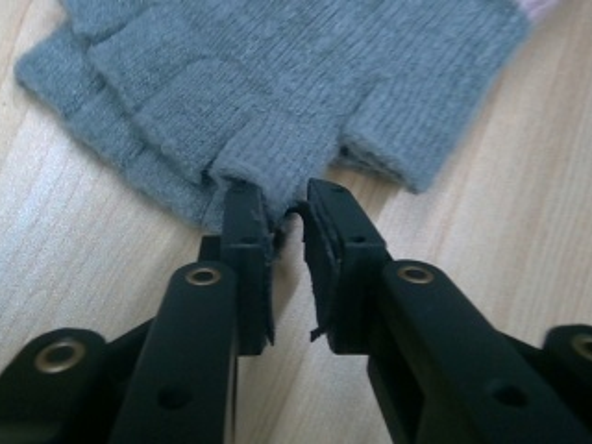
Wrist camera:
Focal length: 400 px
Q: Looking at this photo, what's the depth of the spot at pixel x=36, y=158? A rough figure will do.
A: Relative to the camera, the spot at pixel x=36, y=158 sits at a depth of 11 cm.
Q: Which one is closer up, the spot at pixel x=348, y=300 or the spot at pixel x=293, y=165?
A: Comparing the spot at pixel x=348, y=300 with the spot at pixel x=293, y=165, the nearer to the camera is the spot at pixel x=348, y=300.
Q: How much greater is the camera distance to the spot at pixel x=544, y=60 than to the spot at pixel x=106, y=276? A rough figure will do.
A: From the viewpoint, the spot at pixel x=544, y=60 is farther than the spot at pixel x=106, y=276 by approximately 5 cm.
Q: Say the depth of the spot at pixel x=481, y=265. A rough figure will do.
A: The image puts the spot at pixel x=481, y=265 at a depth of 13 cm.
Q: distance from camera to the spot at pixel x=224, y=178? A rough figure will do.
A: The depth of the spot at pixel x=224, y=178 is 10 cm.
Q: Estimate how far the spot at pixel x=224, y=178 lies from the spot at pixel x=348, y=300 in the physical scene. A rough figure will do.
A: A straight line from the spot at pixel x=348, y=300 to the spot at pixel x=224, y=178 would be 4 cm long.
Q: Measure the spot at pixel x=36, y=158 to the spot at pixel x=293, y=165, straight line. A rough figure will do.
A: In the real scene, the spot at pixel x=36, y=158 and the spot at pixel x=293, y=165 are separated by 7 cm, point to point.
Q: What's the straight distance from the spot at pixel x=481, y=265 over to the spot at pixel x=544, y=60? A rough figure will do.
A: The distance separating the spot at pixel x=481, y=265 and the spot at pixel x=544, y=60 is roughly 8 cm.
